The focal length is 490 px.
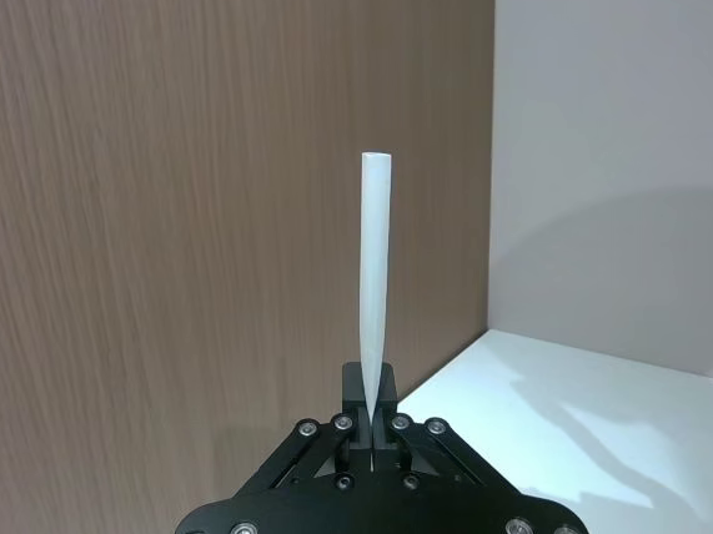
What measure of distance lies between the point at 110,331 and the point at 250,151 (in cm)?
16.1

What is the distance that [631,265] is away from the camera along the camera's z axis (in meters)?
0.649

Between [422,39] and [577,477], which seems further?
[422,39]

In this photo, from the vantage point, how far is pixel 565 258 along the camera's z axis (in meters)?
0.697

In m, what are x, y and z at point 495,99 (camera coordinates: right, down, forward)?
(0.194, -0.236, 0.692)

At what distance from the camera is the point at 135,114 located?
29.4 centimetres

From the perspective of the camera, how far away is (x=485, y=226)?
2.412 ft

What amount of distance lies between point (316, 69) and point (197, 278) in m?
0.201

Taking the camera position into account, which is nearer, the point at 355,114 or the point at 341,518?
the point at 341,518

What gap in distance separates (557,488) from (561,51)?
1.688 feet

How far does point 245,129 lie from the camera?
14.24 inches

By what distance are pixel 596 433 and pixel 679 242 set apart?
0.866ft

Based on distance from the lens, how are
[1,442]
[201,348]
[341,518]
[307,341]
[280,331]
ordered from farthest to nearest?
[307,341] > [280,331] > [201,348] > [1,442] > [341,518]

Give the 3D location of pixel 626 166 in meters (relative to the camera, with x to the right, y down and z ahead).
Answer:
(0.339, -0.127, 0.620)

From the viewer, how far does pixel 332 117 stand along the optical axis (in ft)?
1.431

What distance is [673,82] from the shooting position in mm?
566

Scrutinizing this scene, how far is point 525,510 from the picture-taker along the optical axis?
4.51 inches

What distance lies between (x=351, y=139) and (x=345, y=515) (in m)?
0.389

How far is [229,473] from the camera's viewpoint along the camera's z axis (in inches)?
15.89

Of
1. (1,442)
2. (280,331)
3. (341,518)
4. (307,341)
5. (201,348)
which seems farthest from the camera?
(307,341)

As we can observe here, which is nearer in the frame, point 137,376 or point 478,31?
point 137,376

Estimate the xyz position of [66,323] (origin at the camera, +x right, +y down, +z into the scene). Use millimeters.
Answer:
(-169, 33, 281)

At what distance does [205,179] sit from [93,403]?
0.163 m
